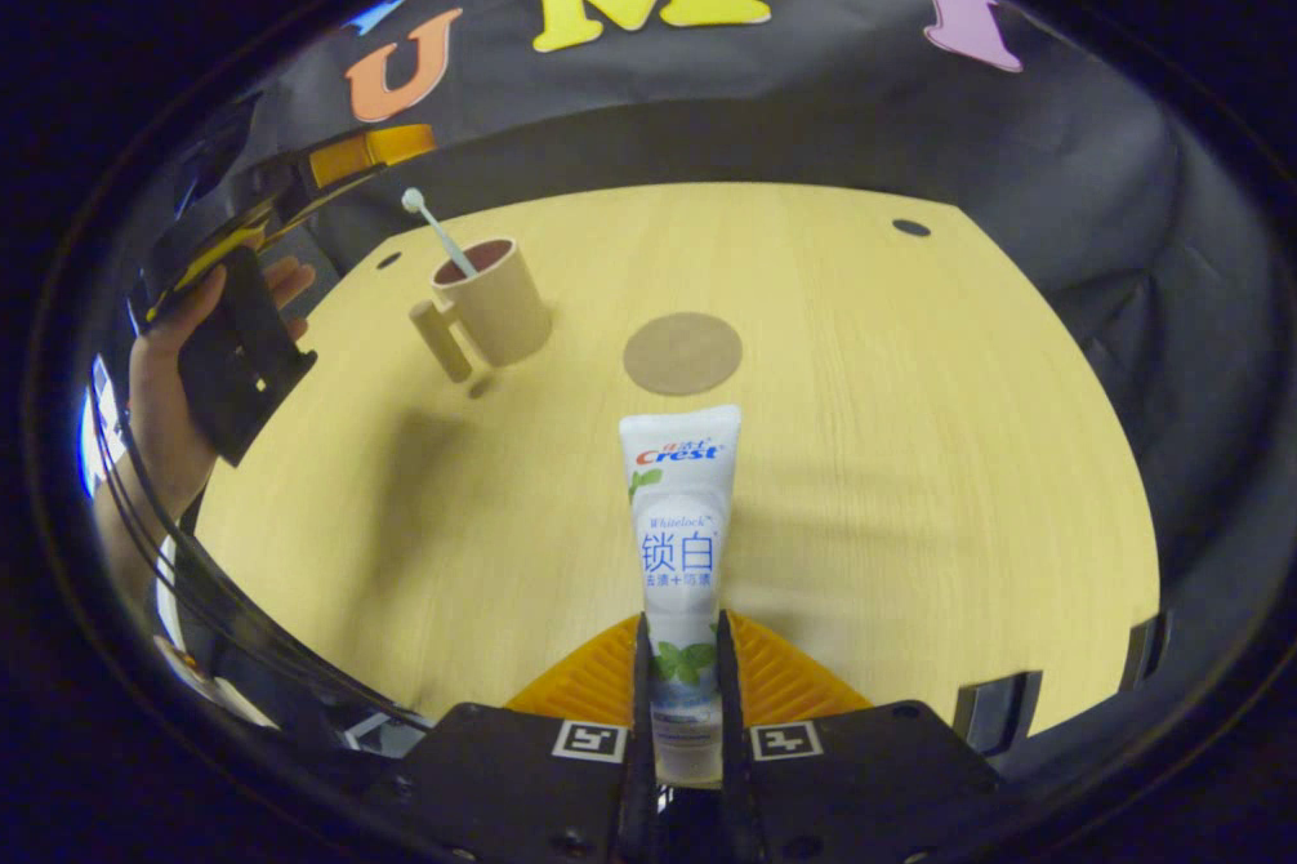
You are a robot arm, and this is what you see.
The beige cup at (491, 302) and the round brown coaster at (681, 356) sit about 14.7 centimeters from each other.
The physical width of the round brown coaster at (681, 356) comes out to 8.5 centimeters.
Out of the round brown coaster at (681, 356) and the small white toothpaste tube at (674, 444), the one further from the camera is the round brown coaster.
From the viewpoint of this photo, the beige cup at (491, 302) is 25.9 centimeters away.
